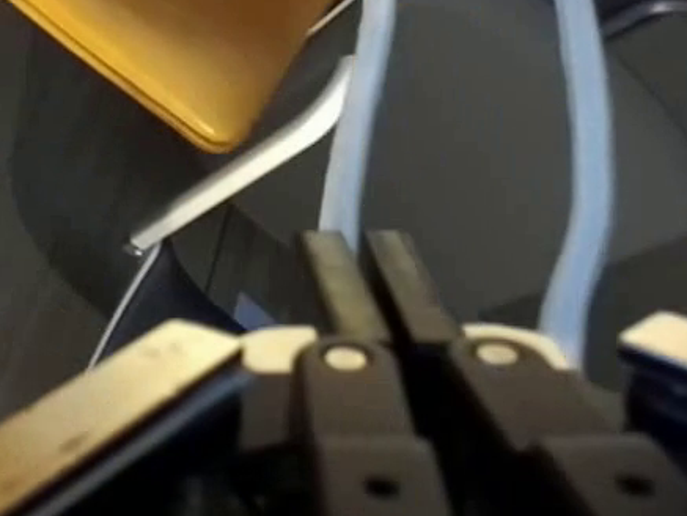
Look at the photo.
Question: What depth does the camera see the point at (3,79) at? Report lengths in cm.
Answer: 151cm

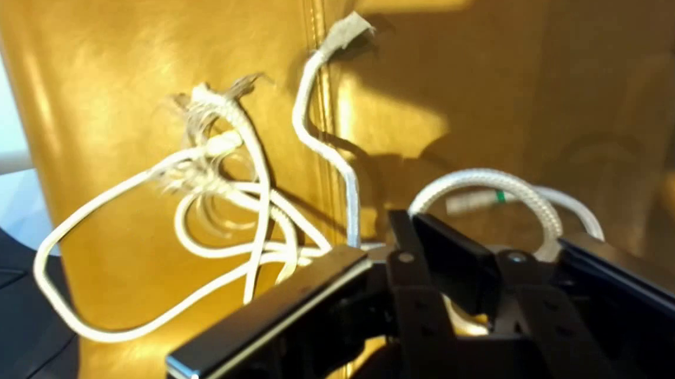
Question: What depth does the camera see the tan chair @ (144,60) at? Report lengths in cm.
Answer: 29cm

